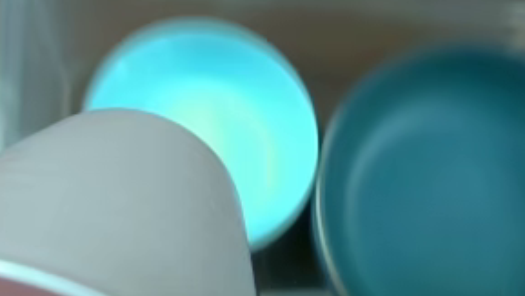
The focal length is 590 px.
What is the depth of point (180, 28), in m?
0.300
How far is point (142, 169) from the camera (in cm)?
11.0
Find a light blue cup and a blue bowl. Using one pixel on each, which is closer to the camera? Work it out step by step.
Light blue cup: at (191, 71), depth ≈ 33.7 cm
Blue bowl: at (487, 235), depth ≈ 37.2 cm
Comparison: 33.7 < 37.2
Answer: light blue cup
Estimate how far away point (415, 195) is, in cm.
36.7
